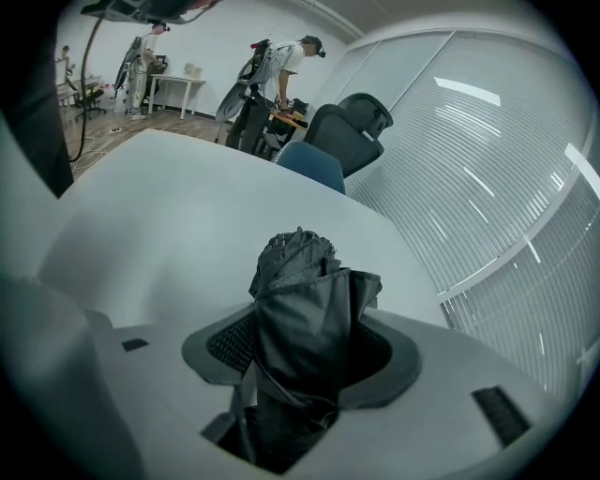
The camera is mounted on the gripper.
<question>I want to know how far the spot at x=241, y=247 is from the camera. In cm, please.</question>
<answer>16.9 centimetres, roughly.</answer>
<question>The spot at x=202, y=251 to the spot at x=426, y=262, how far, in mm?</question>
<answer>Estimated: 762 millimetres.</answer>
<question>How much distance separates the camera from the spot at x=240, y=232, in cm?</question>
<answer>The camera is 18.1 centimetres from the spot at x=240, y=232.</answer>
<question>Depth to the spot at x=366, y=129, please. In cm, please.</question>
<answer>Approximately 55.0 centimetres.</answer>
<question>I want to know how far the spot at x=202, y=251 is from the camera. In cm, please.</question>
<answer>That's 13.9 centimetres.</answer>
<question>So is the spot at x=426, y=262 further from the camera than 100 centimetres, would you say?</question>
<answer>no</answer>
